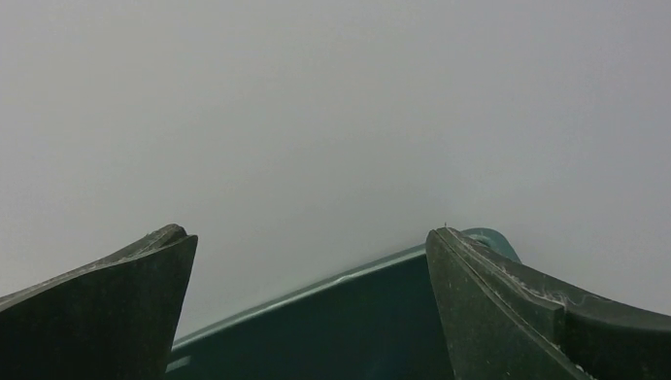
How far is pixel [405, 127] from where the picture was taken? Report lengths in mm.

286 millimeters.

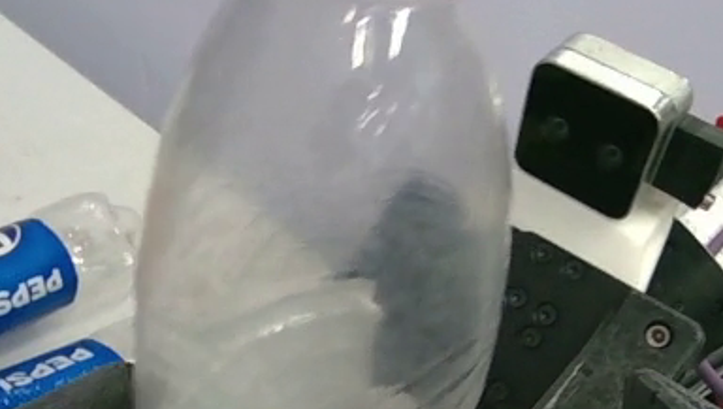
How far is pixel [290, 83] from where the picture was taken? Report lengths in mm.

97 millimeters.

